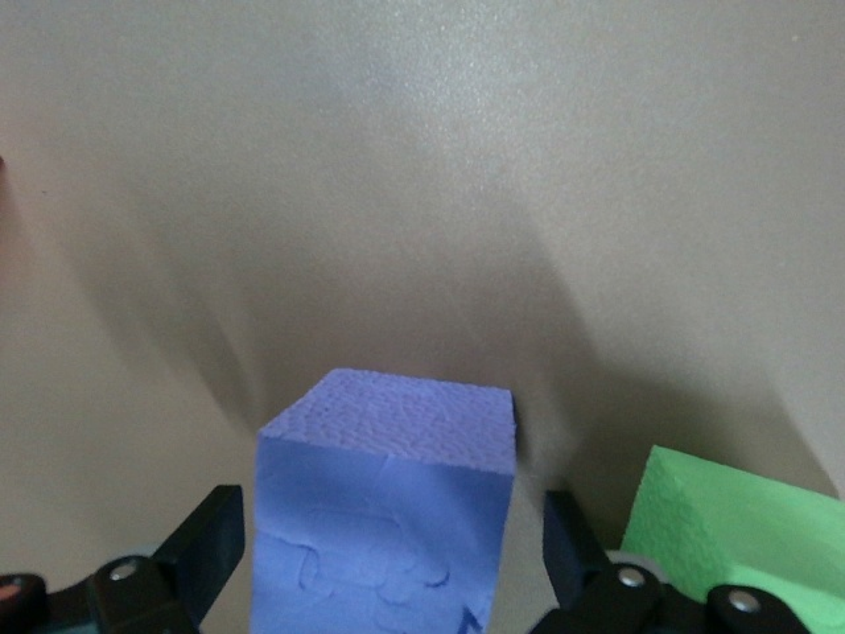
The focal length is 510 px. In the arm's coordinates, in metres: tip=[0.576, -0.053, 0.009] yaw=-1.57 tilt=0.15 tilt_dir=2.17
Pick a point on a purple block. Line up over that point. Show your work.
Purple block: at (386, 469)
Where the gripper would land: (394, 516)
Gap right in the picture ≈ 0.008 m
Gap up in the picture ≈ 0.037 m
Picture right, in the arm's axes = (cos(yaw), sin(yaw)) = (cos(-1.57), sin(-1.57)) = (0.001, -1.000)
Picture up, in the arm's axes = (-sin(yaw), cos(yaw)) = (1.000, 0.001)
Move = gap right × picture right + gap up × picture up = 0.008 × (0.001, -1.000) + 0.037 × (1.000, 0.001) = (0.037, -0.008) m
Target = tip + move = (0.576, -0.053) + (0.037, -0.008) = (0.613, -0.061) m
Length of the move = √(0.037² + (-0.008)²) = 0.038 m
Already lined up (within 0.02 m)? 0.038 ≥ 0.02, so no
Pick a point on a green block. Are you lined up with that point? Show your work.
Green block: at (717, 525)
Where the gripper would land: (394, 516)
Gap right in the picture ≈ 0.085 m
Gap up in the picture ≈ 0.019 m
Picture right, in the arm's axes = (cos(yaw), sin(yaw)) = (cos(-1.57), sin(-1.57)) = (0.001, -1.000)
Picture up, in the arm's axes = (-sin(yaw), cos(yaw)) = (1.000, 0.001)
Move = gap right × picture right + gap up × picture up = 0.085 × (0.001, -1.000) + 0.019 × (1.000, 0.001) = (0.019, -0.085) m
Target = tip + move = (0.576, -0.053) + (0.019, -0.085) = (0.595, -0.138) m
Length of the move = √(0.019² + (-0.085)²) = 0.087 m
Lined up (within 0.02 m)? 0.087 ≥ 0.02, so no
